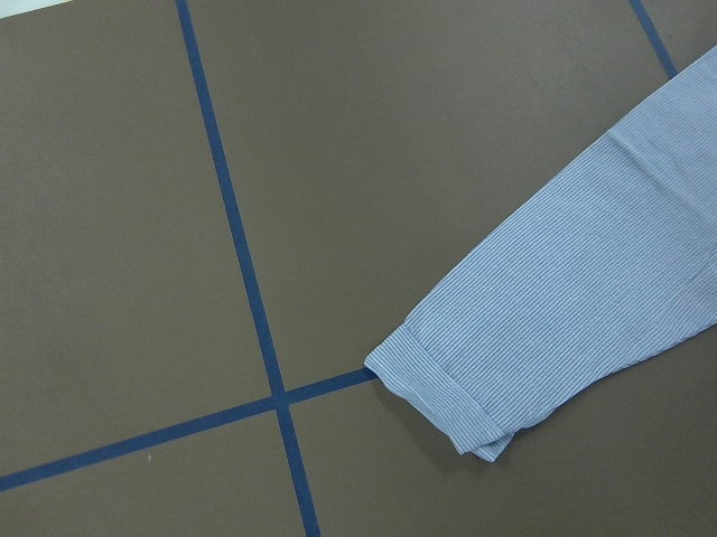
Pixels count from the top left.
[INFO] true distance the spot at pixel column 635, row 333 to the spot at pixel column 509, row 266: 4.2 inches
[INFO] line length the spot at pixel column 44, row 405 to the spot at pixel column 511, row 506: 13.7 inches
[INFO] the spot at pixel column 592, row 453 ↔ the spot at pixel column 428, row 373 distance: 5.1 inches
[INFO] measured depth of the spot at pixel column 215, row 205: 16.7 inches
